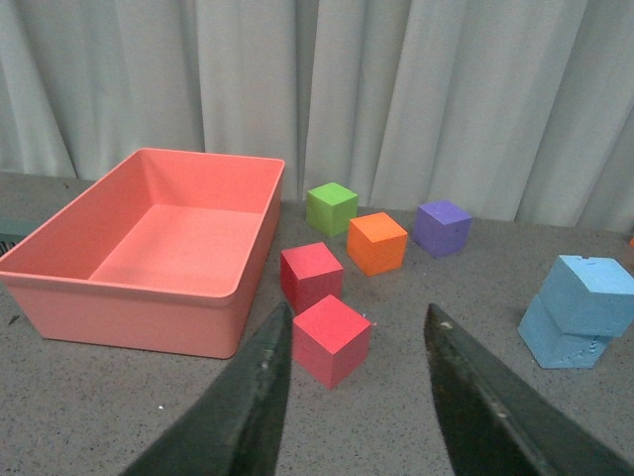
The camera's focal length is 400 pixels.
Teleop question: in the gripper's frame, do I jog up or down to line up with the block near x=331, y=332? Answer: down
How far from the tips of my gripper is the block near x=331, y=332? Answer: 30.0 cm
